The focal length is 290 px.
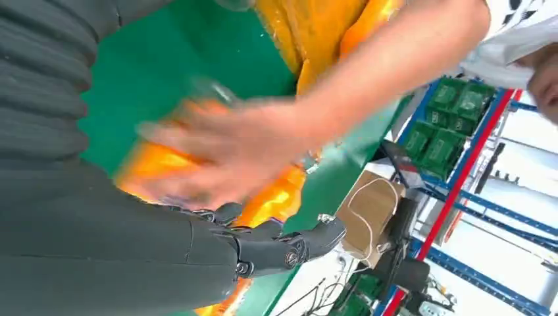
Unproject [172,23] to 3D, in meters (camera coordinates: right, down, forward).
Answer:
(-0.105, -0.134, 0.277)

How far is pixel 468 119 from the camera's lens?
244.6cm

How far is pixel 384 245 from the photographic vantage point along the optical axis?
806 mm

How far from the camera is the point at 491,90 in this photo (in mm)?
2457

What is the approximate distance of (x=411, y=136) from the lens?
2.639 metres

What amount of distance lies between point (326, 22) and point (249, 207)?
1.009ft

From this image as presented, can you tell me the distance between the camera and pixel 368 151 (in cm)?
78.0

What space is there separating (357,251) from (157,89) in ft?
2.116

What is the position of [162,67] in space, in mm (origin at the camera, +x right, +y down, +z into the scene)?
(-118, -94, 287)

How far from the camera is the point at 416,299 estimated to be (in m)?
3.776

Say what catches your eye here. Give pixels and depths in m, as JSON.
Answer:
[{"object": "bottle", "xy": [276, 197], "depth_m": 0.436}]

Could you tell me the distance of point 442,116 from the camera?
260.8 centimetres

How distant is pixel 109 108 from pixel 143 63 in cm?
5.3

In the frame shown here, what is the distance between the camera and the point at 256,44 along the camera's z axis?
1.191 ft

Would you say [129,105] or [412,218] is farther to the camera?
[412,218]

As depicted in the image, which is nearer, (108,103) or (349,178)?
(108,103)

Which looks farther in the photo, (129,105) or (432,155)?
(432,155)

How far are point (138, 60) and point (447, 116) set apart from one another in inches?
112.71
